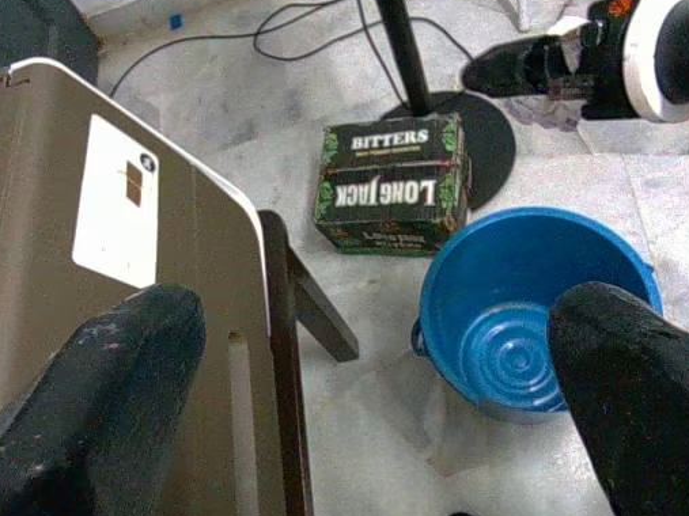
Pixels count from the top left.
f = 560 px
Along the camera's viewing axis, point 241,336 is 36 cm out.
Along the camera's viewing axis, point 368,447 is 84 cm out.
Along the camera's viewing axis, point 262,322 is 39 cm out.
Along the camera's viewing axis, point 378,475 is 82 cm out.
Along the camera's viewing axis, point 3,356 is 21 cm out.
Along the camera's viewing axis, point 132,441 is 7 cm out.
